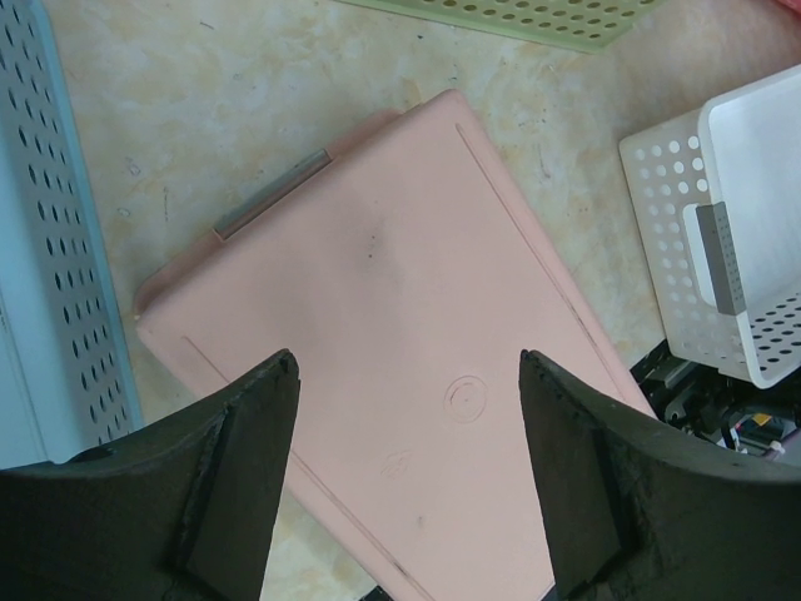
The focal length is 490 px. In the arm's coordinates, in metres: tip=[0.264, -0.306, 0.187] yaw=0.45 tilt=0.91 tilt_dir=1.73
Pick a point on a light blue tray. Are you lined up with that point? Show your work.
Light blue tray: pixel (68, 393)
Where the gripper would land if it went straight down: (347, 340)
Offset right in the image ≈ -0.113 m
Offset up in the image ≈ -0.018 m
Image right, in the arm's axes = (cos(yaw), sin(yaw)) = (cos(0.45), sin(0.45)) = (0.900, 0.435)
Image up, in the arm's axes = (-sin(yaw), cos(yaw)) = (-0.435, 0.900)
Move = offset right × image right + offset up × image up = -0.113 × (0.900, 0.435) + (-0.018) × (-0.435, 0.900) = (-0.094, -0.065) m
Target = tip + move = (0.264, -0.306) + (-0.094, -0.065) = (0.170, -0.371) m
Distance to move = √((-0.094)² + (-0.065)²) = 0.114 m
Lined up (within 0.02 m)? 0.114 ≥ 0.02, so no
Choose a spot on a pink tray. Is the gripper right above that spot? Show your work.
Pink tray: pixel (404, 272)
Where the gripper would land if it went straight down: (347, 340)
Offset right in the image ≈ 0.029 m
Offset up in the image ≈ 0.033 m
Image right, in the arm's axes = (cos(yaw), sin(yaw)) = (cos(0.45), sin(0.45)) = (0.900, 0.435)
Image up, in the arm's axes = (-sin(yaw), cos(yaw)) = (-0.435, 0.900)
Move = offset right × image right + offset up × image up = 0.029 × (0.900, 0.435) + 0.033 × (-0.435, 0.900) = (0.012, 0.042) m
Target = tip + move = (0.264, -0.306) + (0.012, 0.042) = (0.276, -0.264) m
Distance to move = √(0.012² + 0.042²) = 0.044 m
Lined up (within 0.02 m)? 0.044 ≥ 0.02, so no
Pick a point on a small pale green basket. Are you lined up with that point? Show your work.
Small pale green basket: pixel (585, 25)
Where the gripper would land if it went straight down: (347, 340)
Offset right in the image ≈ 0.185 m
Offset up in the image ≈ 0.212 m
Image right, in the arm's axes = (cos(yaw), sin(yaw)) = (cos(0.45), sin(0.45)) = (0.900, 0.435)
Image up, in the arm's axes = (-sin(yaw), cos(yaw)) = (-0.435, 0.900)
Move = offset right × image right + offset up × image up = 0.185 × (0.900, 0.435) + 0.212 × (-0.435, 0.900) = (0.074, 0.271) m
Target = tip + move = (0.264, -0.306) + (0.074, 0.271) = (0.338, -0.035) m
Distance to move = √(0.074² + 0.271²) = 0.281 m
Lined up (within 0.02 m)? 0.281 ≥ 0.02, so no
